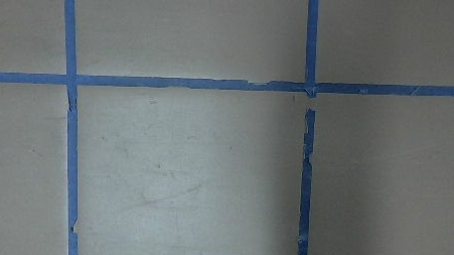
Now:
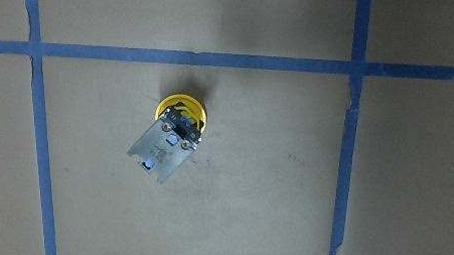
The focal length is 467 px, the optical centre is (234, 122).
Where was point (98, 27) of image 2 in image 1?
out of view
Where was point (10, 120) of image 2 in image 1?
out of view
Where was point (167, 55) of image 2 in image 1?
out of view
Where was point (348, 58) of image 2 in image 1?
[63, 72]
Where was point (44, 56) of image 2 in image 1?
out of view
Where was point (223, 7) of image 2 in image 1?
out of view
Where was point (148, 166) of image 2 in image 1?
out of view
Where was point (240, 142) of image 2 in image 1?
out of view
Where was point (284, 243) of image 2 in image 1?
[32, 221]
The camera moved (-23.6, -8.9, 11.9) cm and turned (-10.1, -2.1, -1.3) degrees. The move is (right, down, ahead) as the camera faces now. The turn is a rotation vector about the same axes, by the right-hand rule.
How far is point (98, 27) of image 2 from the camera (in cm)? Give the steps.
In image 1: out of view, so can't triangulate
Depth ~ 34.4 cm
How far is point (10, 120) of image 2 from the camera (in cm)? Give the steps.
In image 1: out of view, so can't triangulate
Depth ~ 36.8 cm
